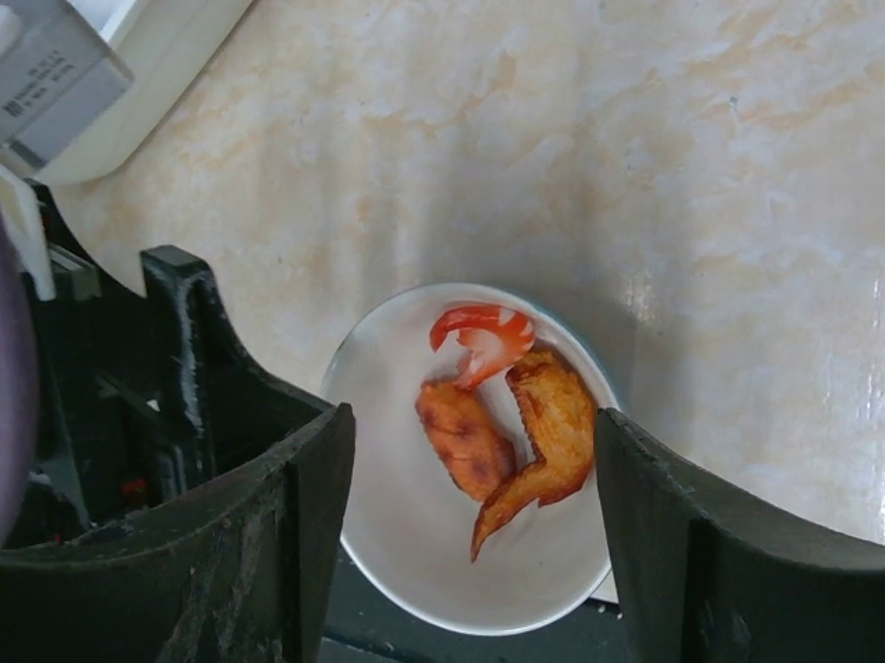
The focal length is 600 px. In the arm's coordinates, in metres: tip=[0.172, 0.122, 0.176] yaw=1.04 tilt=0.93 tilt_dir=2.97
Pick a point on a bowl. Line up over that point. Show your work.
Bowl: pixel (538, 569)
Going straight down, the gripper lands at: (619, 371)
Error right in the image ≈ -0.028 m
Error up in the image ≈ -0.092 m
Image right, in the arm's axes = (cos(yaw), sin(yaw)) = (cos(1.04), sin(1.04)) = (0.506, 0.862)
Image up, in the arm's axes = (-sin(yaw), cos(yaw)) = (-0.862, 0.506)
Move = error right × image right + error up × image up = -0.028 × (0.506, 0.862) + (-0.092) × (-0.862, 0.506) = (0.065, -0.071) m
New position = tip + move = (0.172, 0.122) + (0.065, -0.071) = (0.237, 0.051) m
Length of the move = √(0.065² + (-0.071)²) = 0.096 m
Lined up before moving (within 0.02 m)? 0.096 ≥ 0.02, so no
